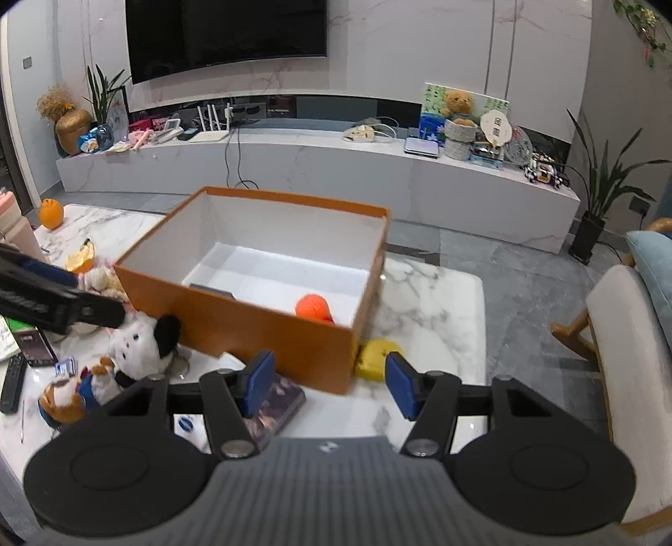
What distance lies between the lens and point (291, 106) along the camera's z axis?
1.53m

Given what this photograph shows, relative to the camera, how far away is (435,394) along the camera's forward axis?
0.258 ft

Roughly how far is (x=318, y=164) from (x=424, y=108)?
0.58 metres

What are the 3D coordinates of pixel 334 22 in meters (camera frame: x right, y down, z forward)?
(0.018, -1.208, 1.111)

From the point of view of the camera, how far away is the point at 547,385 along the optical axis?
745 mm

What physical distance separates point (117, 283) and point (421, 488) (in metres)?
0.50

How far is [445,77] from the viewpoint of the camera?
3.790 ft

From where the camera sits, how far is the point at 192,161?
1581mm

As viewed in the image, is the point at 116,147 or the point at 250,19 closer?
the point at 250,19

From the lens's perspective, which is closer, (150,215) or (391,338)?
(391,338)

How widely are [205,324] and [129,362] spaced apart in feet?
0.36

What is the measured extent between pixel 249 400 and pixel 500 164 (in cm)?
146.1

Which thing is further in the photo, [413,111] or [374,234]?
[413,111]

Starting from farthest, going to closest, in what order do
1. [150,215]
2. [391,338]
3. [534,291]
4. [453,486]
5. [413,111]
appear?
[413,111], [534,291], [150,215], [391,338], [453,486]

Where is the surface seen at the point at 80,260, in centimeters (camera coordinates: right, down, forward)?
(-49.6, -3.3, 46.9)

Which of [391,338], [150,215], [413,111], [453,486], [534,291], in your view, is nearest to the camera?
[453,486]

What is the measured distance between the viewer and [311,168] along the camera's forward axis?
1422mm

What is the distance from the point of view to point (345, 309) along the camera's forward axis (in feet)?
1.45

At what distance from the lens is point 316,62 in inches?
50.60

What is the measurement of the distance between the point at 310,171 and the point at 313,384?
4.158ft

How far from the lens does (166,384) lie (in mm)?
79

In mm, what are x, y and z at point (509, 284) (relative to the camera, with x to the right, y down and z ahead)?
(704, 29, 1093)

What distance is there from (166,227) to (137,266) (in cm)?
7.8
